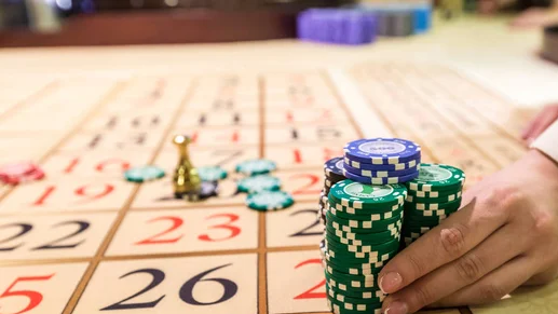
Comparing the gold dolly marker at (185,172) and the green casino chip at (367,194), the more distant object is the gold dolly marker.
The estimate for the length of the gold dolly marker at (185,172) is 0.050 metres.
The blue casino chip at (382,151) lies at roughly 0.501 metres from the camera.
